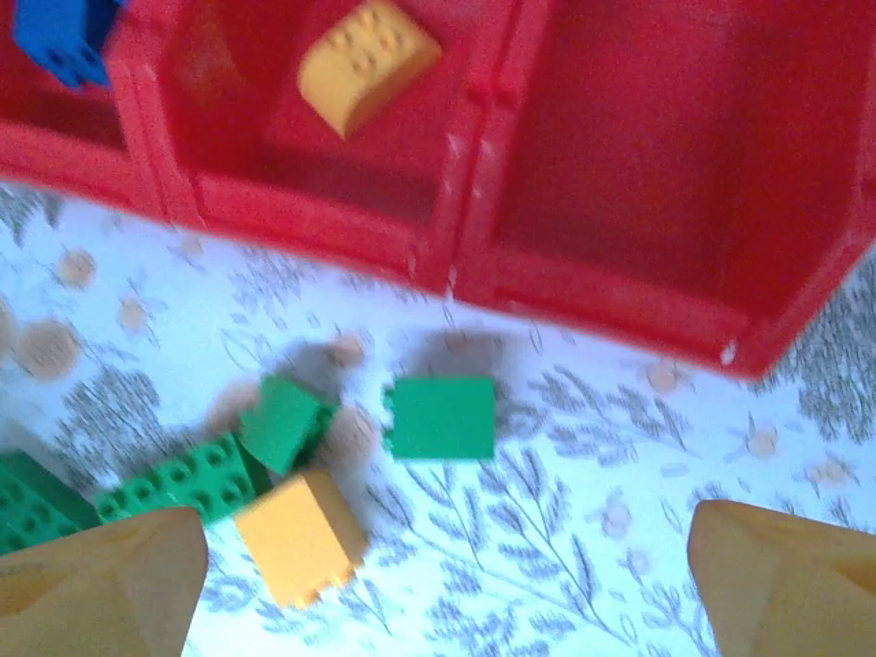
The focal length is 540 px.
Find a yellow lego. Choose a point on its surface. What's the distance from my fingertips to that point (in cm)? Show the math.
Where the fingertips would meet: at (448, 531), depth ≈ 9.3 cm
Yellow lego: at (375, 51), depth ≈ 23.5 cm
Ahead = object depth − fingertip depth = 23.5 − 9.3 = 14.2 cm
Right of the fingertips ≈ -3.1 cm
Down from the fingertips ≈ -15.8 cm
Total distance = √(ahead² + right² + down²) = √(14.2² + (-3.1)² + (-15.8)²) = 21.5 cm
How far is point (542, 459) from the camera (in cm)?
22.6
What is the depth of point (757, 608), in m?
0.075
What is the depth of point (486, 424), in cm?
19.9
